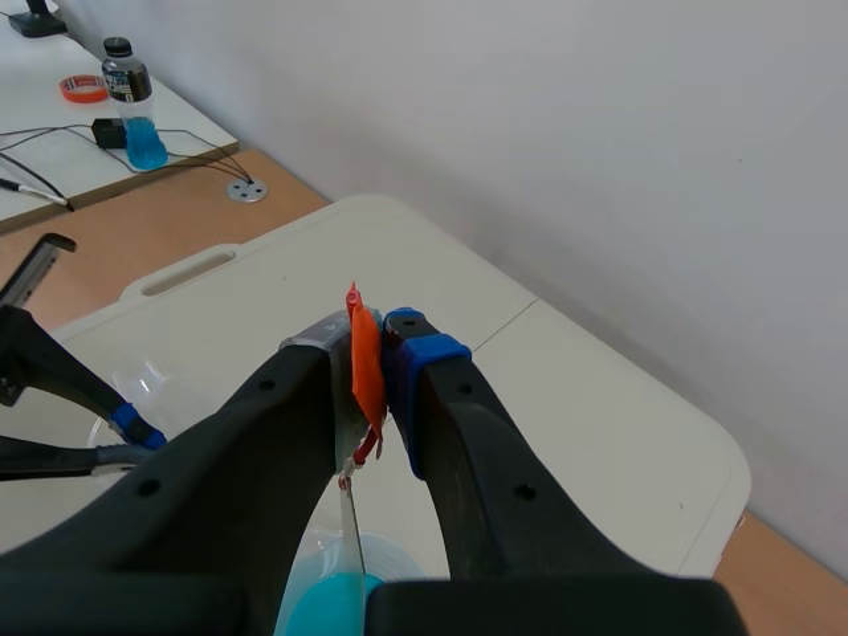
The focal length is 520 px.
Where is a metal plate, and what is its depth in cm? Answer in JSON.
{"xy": [240, 191], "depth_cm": 98.5}
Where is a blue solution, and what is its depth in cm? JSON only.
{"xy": [146, 149], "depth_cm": 95.9}
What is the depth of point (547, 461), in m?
0.464
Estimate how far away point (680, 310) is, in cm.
64.0
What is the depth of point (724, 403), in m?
0.662
